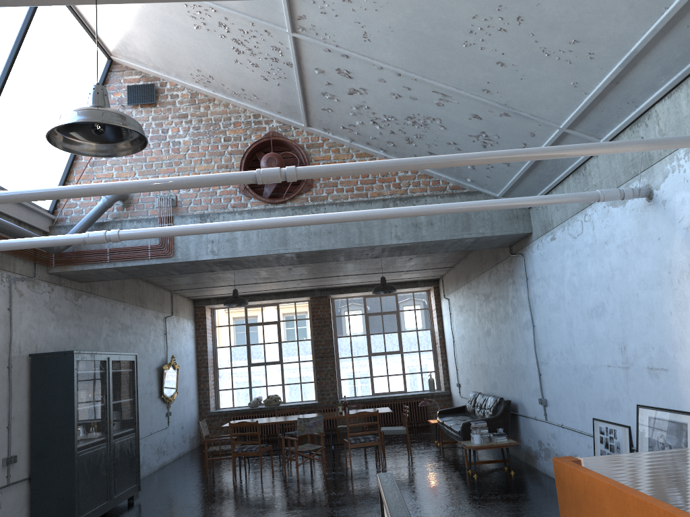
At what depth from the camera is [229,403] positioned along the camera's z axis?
16.9 meters

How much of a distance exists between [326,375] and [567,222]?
10.3m

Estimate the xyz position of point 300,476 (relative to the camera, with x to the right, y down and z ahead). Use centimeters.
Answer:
(-75, 372, 1018)

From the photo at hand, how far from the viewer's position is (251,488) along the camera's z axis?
9.51 metres

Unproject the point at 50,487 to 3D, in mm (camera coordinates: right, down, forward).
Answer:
(-3616, 2806, 7329)

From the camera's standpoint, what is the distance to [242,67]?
24.6ft

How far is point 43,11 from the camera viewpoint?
7.16 metres

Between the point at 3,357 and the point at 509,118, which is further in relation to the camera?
the point at 3,357

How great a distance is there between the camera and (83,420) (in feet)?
25.5

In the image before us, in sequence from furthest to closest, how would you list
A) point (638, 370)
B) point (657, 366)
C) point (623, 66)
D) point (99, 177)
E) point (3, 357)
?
point (99, 177)
point (3, 357)
point (638, 370)
point (657, 366)
point (623, 66)

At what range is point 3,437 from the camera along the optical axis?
6.93 metres

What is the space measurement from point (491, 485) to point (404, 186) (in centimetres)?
436

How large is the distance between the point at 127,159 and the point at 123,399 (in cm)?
368

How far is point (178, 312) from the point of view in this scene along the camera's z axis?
48.8 ft

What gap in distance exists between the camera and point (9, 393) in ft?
23.4

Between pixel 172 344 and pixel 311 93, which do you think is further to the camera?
pixel 172 344

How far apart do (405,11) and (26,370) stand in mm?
6266

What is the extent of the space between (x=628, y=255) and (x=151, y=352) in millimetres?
9805

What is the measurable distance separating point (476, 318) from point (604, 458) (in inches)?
311

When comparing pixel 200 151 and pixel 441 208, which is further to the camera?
pixel 200 151

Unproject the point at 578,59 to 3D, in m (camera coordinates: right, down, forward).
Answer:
(1.90, -1.62, 4.87)

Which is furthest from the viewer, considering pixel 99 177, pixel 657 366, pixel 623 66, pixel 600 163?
pixel 99 177

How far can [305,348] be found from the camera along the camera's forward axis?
1718 centimetres
